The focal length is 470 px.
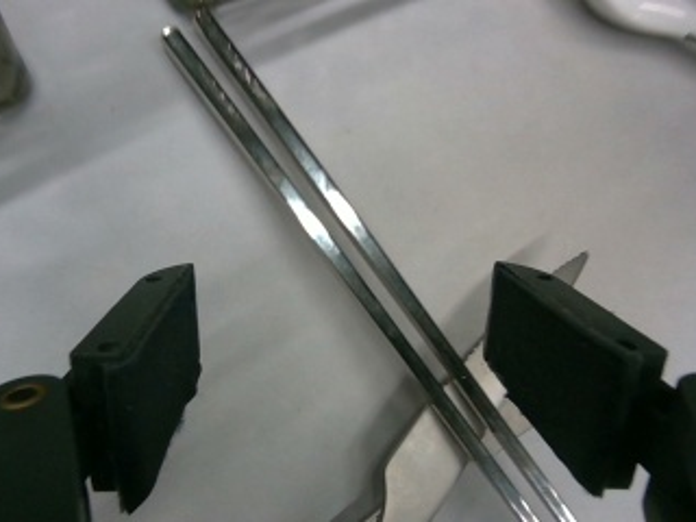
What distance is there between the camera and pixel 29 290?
12.4 centimetres

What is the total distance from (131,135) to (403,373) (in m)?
0.114

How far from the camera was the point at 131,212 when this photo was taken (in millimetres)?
137

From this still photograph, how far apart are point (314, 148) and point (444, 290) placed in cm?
6.6

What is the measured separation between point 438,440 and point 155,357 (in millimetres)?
97

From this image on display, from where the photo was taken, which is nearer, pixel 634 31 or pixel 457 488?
pixel 457 488

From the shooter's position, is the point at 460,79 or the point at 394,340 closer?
the point at 394,340

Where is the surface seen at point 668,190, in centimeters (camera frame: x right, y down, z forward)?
(13.2, -2.9, 20.7)

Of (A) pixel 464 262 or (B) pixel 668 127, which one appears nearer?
(A) pixel 464 262

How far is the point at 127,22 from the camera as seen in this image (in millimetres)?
150

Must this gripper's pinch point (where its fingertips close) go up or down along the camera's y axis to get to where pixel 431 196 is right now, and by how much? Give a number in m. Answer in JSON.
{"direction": "up", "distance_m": 0.030}

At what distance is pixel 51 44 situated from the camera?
14.1 cm

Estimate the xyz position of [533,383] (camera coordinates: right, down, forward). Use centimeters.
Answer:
(3.4, 2.3, 9.0)

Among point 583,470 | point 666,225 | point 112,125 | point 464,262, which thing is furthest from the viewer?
point 666,225

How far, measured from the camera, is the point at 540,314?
0.283 ft

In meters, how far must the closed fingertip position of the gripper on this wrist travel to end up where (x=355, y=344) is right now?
0.041

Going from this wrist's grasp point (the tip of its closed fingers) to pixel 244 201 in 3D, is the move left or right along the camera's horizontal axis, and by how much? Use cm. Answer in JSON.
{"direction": "left", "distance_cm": 3.3}

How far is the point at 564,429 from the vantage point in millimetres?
83

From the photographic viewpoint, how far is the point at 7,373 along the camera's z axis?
11.8 cm

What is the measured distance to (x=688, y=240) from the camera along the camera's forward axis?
204mm

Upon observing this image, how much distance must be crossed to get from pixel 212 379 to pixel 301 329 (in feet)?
0.100

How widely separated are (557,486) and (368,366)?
0.075 metres

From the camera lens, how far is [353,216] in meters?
0.160

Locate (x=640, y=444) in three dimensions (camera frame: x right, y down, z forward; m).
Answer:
(0.043, 0.027, 0.074)

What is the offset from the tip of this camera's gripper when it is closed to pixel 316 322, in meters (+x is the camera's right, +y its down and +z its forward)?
(-0.010, 0.012, 0.034)

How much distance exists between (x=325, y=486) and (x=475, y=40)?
0.174 metres

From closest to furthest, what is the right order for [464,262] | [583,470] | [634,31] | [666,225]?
[583,470], [464,262], [666,225], [634,31]
